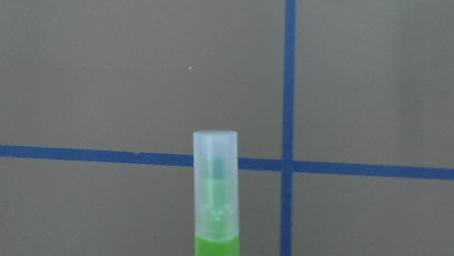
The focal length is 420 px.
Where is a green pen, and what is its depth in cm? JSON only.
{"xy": [215, 147], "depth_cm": 16.2}
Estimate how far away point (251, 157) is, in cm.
37.3
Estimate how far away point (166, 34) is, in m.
0.392
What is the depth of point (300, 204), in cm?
36.7
